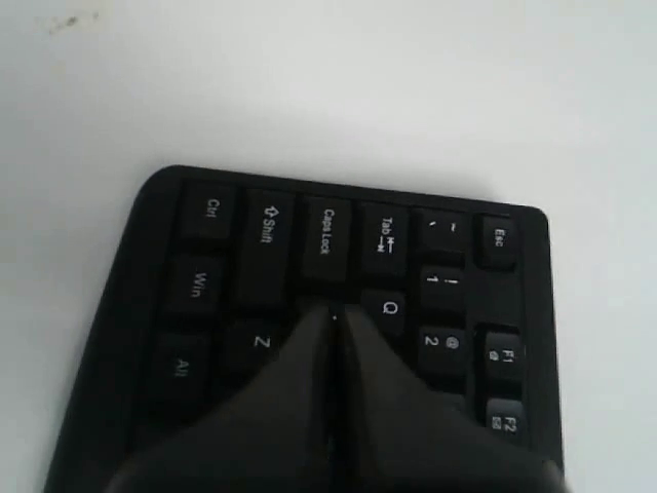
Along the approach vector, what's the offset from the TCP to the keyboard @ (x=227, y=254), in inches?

approx. 1.7 inches

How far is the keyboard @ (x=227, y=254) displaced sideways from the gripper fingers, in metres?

0.032 metres left

